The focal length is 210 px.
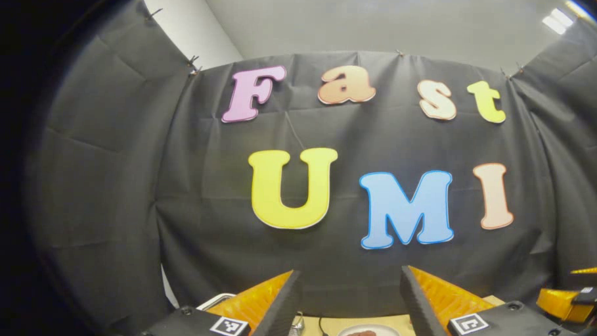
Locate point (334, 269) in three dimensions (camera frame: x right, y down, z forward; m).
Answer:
(0.118, 0.428, 0.693)

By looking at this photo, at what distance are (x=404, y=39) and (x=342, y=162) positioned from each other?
2431 millimetres

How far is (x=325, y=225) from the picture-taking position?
74.0 cm

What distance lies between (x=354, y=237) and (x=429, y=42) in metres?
2.77

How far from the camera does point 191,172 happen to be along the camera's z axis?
2.996 feet

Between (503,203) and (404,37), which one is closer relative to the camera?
(503,203)

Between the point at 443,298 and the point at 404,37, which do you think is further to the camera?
the point at 404,37

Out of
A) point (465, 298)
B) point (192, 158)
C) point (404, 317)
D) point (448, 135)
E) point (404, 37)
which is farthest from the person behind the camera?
point (404, 37)

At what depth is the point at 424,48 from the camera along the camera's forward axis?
195.6 centimetres

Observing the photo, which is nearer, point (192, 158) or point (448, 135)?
point (448, 135)

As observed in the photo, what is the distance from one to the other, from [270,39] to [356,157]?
275.3cm

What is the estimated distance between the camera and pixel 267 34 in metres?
2.41

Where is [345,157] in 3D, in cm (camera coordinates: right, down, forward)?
(18.0, -4.7, 80.3)

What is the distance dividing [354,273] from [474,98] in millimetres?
1139

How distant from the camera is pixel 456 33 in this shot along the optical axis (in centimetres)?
151.2

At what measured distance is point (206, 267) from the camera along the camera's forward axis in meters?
0.78

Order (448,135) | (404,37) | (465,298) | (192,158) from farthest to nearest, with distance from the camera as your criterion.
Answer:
(404,37), (192,158), (448,135), (465,298)

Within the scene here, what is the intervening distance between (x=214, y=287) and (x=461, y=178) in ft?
3.95

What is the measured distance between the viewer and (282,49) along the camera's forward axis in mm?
2649

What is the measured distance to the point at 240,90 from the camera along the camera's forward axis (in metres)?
1.06

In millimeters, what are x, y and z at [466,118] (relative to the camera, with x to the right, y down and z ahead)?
(773, -288, 735)

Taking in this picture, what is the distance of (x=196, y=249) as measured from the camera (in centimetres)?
79.9

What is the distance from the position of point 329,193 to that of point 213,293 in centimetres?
76.0
